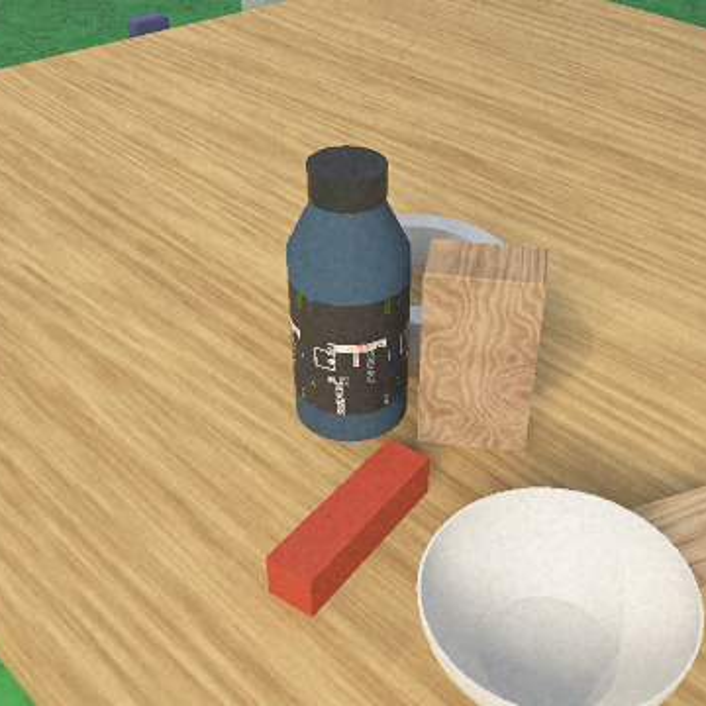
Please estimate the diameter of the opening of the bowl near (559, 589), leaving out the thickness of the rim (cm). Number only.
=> 9
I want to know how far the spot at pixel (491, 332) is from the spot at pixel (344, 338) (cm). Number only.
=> 6
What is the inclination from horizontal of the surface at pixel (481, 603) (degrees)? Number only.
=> 42
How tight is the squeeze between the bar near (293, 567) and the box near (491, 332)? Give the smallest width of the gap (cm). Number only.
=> 2
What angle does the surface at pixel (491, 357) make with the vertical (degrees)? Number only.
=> 0
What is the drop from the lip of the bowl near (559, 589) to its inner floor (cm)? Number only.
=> 3
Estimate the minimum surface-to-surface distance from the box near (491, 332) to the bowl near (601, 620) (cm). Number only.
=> 5
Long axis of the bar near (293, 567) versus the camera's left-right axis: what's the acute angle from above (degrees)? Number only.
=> 53
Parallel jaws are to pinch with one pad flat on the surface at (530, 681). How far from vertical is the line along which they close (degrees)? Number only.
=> 0
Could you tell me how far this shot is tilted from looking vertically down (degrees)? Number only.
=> 53
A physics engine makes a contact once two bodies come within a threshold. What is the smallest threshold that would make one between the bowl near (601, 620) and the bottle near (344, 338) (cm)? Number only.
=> 8
